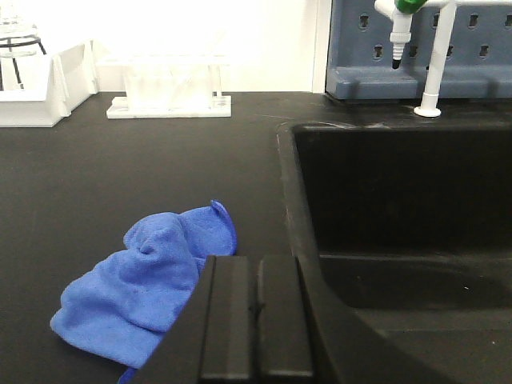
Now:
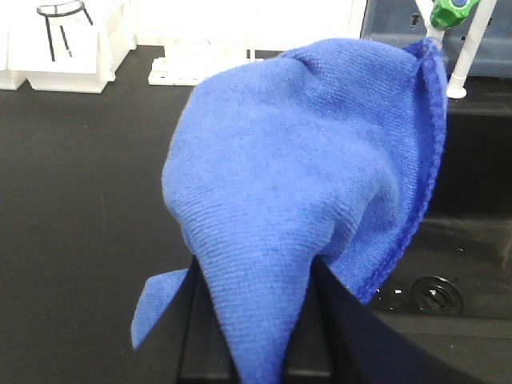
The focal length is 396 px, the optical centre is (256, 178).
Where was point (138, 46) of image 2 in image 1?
[99, 92]
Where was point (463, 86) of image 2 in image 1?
[436, 106]
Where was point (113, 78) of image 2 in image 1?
[67, 114]
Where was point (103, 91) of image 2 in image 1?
[55, 125]
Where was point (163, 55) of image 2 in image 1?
[125, 95]
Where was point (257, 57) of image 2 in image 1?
[224, 94]
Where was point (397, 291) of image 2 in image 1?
hidden
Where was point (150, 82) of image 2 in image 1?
[108, 116]
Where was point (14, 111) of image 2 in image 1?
out of view
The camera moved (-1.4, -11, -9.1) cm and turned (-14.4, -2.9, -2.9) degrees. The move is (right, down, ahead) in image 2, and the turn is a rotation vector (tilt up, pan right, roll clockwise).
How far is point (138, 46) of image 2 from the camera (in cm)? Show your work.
In image 1: (99, 92)
Lens distortion: small
Without the rotation = (99, 92) rotated by (14.4, 2.9, 2.9) degrees = (116, -26)
Shift in y = -26 - 46 = -72 px
Pixels from centre = -26 - 178 = -204 px
Depth = (focal length * move down - pixels from centre * move ahead) / shift = (396 * (-11) - (-204) * (-9.1)) / (-72) = (-4356 - 1856.4) / (-72) = -6212.4 / (-72) = 86.3 cm
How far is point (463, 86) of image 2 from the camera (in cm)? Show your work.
In image 1: (436, 106)
Lens distortion: small
Without the rotation = (436, 106) rotated by (14.4, 2.9, 2.9) degrees = (483, 4)
Shift in y = 4 - 86 = -82 px
Pixels from centre = 4 - 178 = -174 px
Depth = (focal length * move down - pixels from centre * move ahead) / shift = (396 * (-11) - (-174) * (-9.1)) / (-82) = (-4356 - 1583.4) / (-82) = -5939.4 / (-82) = 72.4 cm
